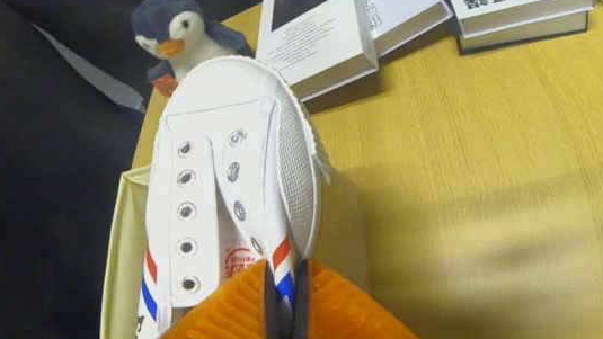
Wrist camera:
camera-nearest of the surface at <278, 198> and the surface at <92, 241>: The surface at <278, 198>
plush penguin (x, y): <178, 34>
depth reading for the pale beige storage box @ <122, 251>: 0.321 metres
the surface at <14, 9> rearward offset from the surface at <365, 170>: 0.276 metres
